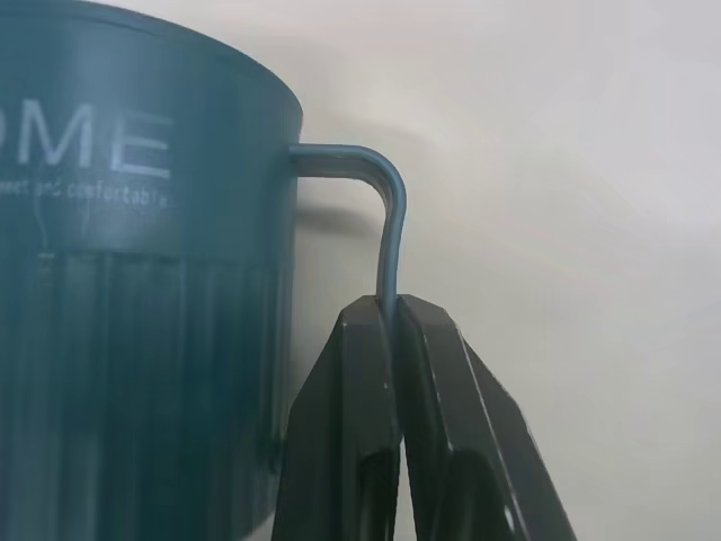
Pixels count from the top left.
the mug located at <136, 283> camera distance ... 2.8 inches
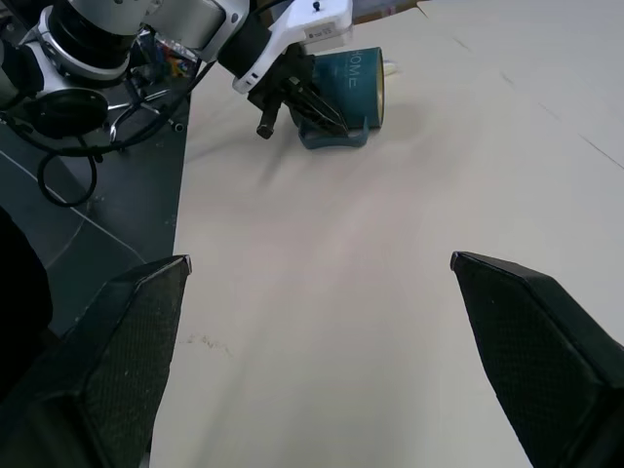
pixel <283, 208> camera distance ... 14.6 inches
